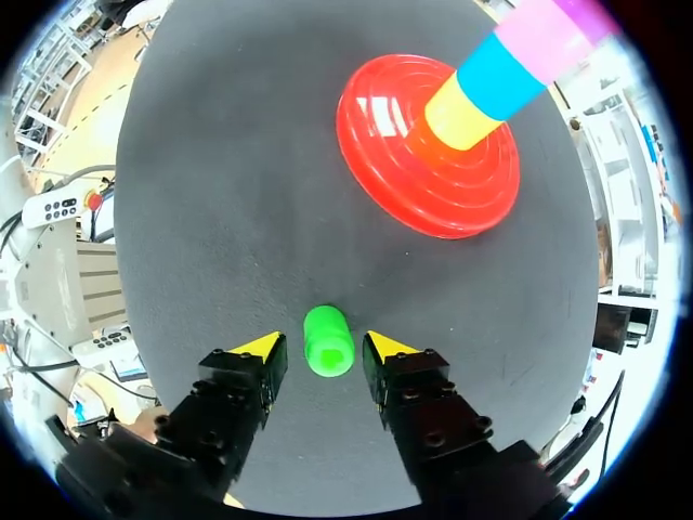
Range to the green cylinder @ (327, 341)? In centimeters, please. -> Close to 9.5 centimeters.
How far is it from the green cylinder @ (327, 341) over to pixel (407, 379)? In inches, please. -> Around 1.5 inches, point to point.
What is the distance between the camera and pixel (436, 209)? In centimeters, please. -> Roughly 13.4 centimeters.
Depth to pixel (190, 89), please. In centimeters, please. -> Its depth is about 14.3 centimeters.
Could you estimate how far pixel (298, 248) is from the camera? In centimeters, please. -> Depth: 14.9 centimeters.
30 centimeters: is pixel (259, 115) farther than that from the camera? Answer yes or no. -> No.
